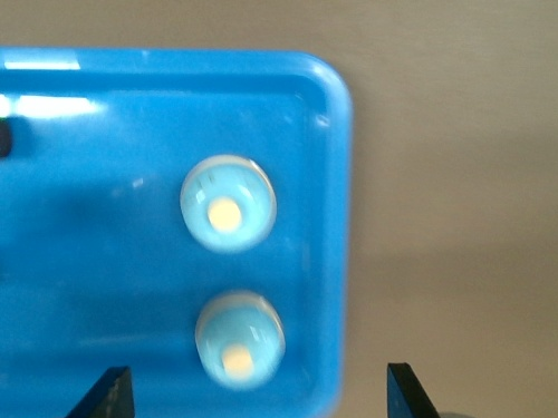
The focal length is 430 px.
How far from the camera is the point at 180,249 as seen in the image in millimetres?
317

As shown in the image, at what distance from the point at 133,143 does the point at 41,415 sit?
210 millimetres

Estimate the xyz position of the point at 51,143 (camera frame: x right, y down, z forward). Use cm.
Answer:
(-15.5, -4.5, 29.7)

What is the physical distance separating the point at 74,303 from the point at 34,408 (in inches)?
3.23

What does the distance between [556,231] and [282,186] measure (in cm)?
21.4

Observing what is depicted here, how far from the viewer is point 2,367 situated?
330mm

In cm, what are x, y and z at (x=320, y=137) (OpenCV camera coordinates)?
(2.8, -4.7, 28.4)

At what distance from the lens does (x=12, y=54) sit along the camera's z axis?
0.829ft

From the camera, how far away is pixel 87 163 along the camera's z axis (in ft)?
0.99

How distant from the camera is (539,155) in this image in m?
0.31

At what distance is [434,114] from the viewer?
0.30 m

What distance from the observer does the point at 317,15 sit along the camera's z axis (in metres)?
0.29

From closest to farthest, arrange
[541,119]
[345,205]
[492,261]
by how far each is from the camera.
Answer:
[345,205] < [541,119] < [492,261]

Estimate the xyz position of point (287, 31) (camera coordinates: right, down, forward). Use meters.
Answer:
(0.006, -0.119, 0.291)

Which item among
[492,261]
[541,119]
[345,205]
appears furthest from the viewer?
[492,261]

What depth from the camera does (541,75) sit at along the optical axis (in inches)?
11.84

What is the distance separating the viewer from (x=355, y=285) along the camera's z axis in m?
0.33

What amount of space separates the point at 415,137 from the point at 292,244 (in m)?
0.12

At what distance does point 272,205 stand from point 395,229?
0.10 m

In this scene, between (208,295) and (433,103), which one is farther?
(208,295)

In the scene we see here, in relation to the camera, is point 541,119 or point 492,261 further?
point 492,261

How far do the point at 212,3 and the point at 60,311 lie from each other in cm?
24.6

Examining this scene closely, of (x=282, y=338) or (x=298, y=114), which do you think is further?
(x=282, y=338)
